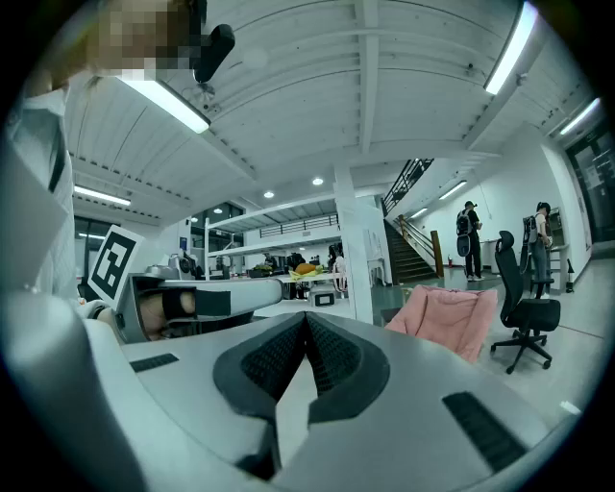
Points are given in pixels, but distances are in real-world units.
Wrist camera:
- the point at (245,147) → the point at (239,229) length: 4.1 feet
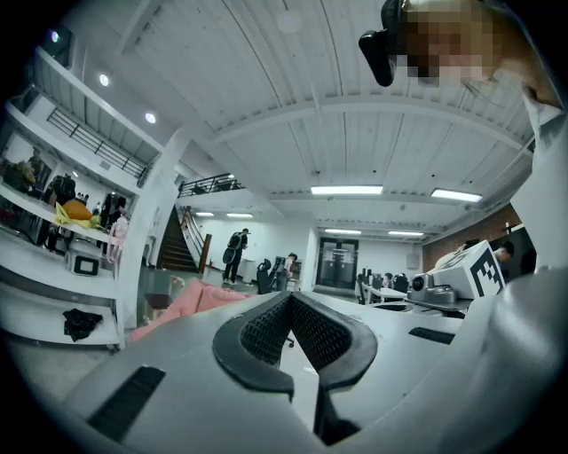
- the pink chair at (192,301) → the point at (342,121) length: 7.9 feet
